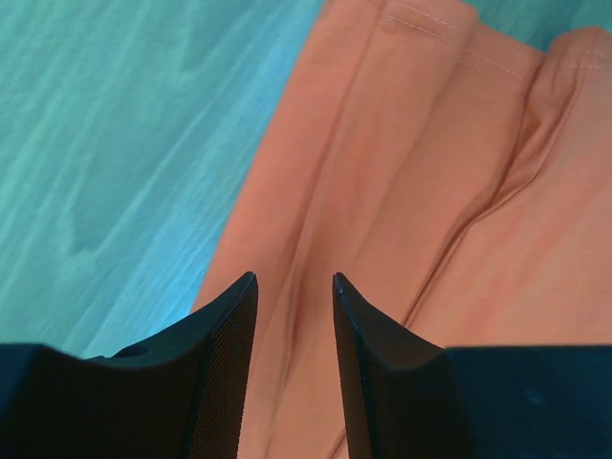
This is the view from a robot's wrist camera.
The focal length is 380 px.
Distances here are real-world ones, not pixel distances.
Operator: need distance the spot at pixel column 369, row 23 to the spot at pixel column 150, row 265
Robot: 16.4 centimetres.
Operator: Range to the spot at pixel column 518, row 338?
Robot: 20.1 centimetres.
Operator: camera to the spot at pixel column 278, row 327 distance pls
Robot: 19.4 centimetres.
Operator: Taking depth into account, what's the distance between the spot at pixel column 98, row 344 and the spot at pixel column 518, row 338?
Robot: 22.4 centimetres.
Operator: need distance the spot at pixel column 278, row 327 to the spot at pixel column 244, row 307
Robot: 8.1 centimetres.
